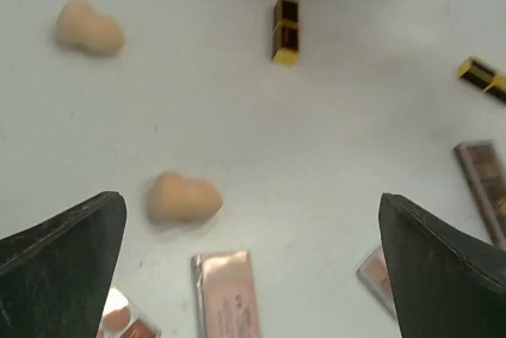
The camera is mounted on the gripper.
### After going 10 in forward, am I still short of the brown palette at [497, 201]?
no

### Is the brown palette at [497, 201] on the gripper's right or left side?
right

